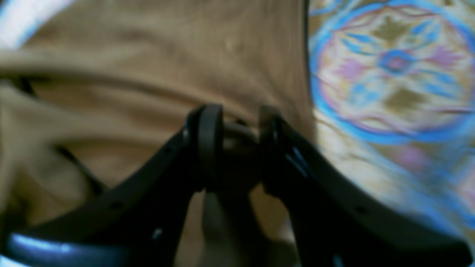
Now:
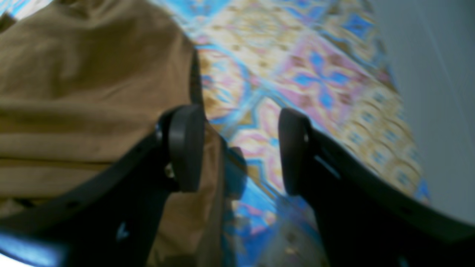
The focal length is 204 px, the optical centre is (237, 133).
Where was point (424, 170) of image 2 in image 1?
out of view
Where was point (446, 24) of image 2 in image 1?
out of view
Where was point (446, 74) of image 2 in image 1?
out of view
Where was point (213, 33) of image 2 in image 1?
out of view
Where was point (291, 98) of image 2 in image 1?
out of view
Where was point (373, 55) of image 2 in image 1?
out of view
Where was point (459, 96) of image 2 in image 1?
out of view
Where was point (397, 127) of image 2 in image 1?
out of view
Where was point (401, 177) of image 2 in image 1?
out of view
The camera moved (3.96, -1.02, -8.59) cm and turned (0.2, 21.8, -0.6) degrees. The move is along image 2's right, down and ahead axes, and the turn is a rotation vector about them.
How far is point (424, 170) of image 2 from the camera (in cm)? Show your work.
Match in image 1: out of view, so can't triangulate
Depth by eye ~ 20.2 cm
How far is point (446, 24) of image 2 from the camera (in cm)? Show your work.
Match in image 1: out of view, so can't triangulate
Depth by eye ~ 26.3 cm
